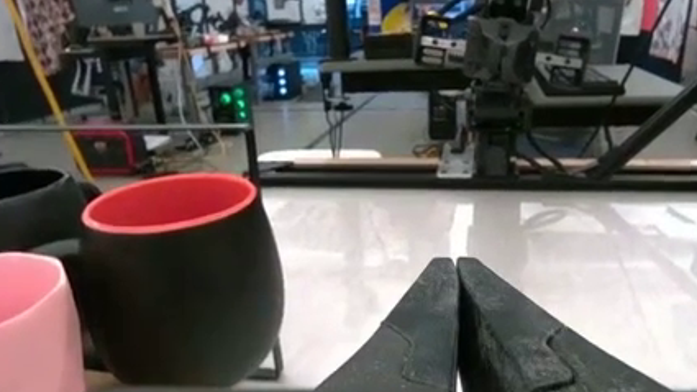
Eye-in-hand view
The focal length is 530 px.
Let me know whether point (687, 15) is farther from the camera than 600 centimeters. Yes or no?
No
How far is it from point (687, 15) over to point (592, 269)?
388.2 centimeters
Farther one, point (276, 194) or point (474, 28)?
Point (276, 194)
Depth of point (564, 309) from the viewer?
42.5 centimeters
Identify whichever of point (374, 250) and point (594, 266) lies farther from the camera.
Point (374, 250)
Next, the distance between point (374, 250) and point (276, 194).
25.6 centimeters
What's the camera's distance to point (592, 269)?
48.1 centimeters
Can you estimate how far point (564, 309) is from point (594, 266)?
8.8 centimeters
